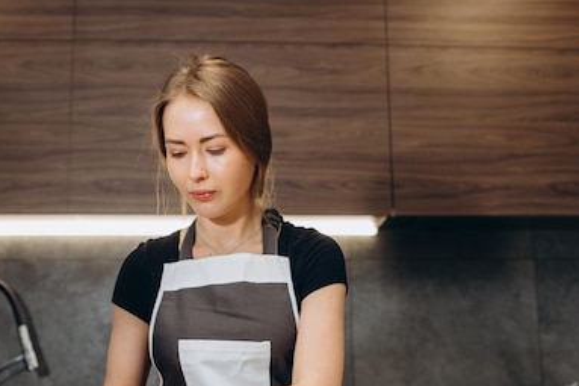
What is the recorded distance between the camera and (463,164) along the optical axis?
2.39 meters

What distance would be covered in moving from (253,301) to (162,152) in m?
0.36

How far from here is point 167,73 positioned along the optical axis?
2.39m

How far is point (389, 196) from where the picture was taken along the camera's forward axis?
7.71ft

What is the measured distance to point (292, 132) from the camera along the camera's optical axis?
2.36 metres

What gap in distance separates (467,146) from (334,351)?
3.98 feet

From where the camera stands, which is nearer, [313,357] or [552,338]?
[313,357]

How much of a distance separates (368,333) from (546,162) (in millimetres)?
756

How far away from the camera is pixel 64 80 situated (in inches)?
92.8

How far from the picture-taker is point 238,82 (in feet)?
4.92

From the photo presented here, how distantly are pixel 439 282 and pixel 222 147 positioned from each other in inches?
53.3

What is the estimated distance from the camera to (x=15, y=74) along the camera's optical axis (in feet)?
7.70

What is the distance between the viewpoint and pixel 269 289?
5.06ft

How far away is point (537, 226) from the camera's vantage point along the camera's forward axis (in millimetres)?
2616

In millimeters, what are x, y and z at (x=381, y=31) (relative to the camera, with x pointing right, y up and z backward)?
(277, 486, -2464)

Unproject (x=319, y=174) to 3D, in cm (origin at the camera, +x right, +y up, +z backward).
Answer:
(9, 5, -233)

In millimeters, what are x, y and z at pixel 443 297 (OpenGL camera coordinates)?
(499, -338, -2615)

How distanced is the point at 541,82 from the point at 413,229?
60 cm

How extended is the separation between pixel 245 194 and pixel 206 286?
197 millimetres

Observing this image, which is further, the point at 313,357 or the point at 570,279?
the point at 570,279
